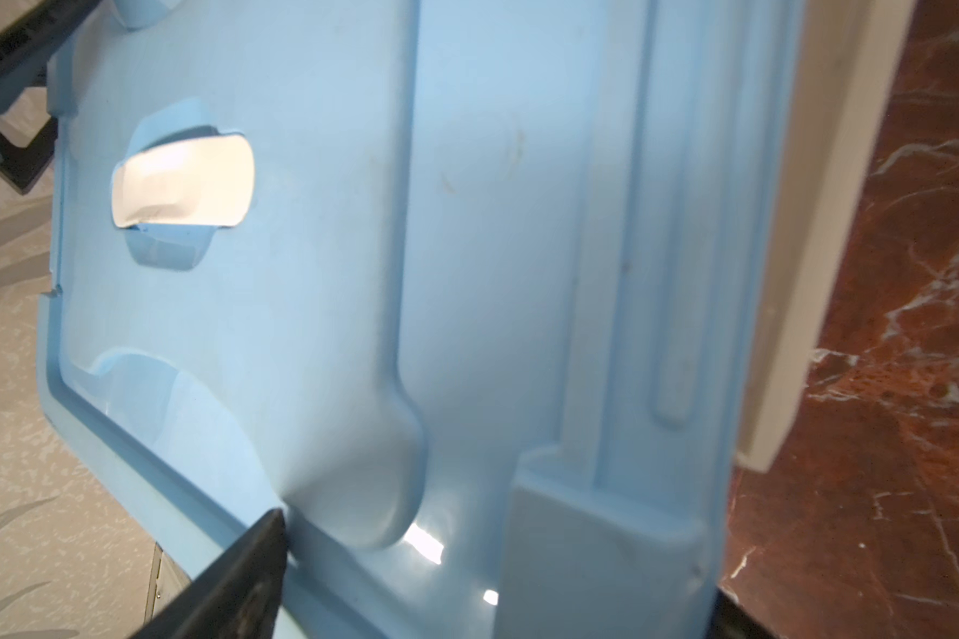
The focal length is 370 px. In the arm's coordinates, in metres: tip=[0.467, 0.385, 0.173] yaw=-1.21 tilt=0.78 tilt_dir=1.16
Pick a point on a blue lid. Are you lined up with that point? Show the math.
Blue lid: at (425, 282)
Spot straight below the gripper: (442, 526)
Gap right in the image ≈ 0.014 m (measured parallel to the ground, though from here the point appears left of the landing spot)
Gap up in the image ≈ 0.055 m
Image right, in the arm's axes = (cos(yaw), sin(yaw)) = (cos(-1.21), sin(-1.21)) = (0.353, -0.936)
Image up, in the arm's axes = (-sin(yaw), cos(yaw)) = (0.936, 0.353)
Move = gap right × image right + gap up × image up = 0.014 × (0.353, -0.936) + 0.055 × (0.936, 0.353) = (0.056, 0.006) m
New position = tip + move = (0.467, 0.385) + (0.056, 0.006) = (0.523, 0.391) m
Length of the move = √(0.056² + 0.006²) = 0.056 m
Lined up (within 0.02 m)? 0.056 ≥ 0.02, so no
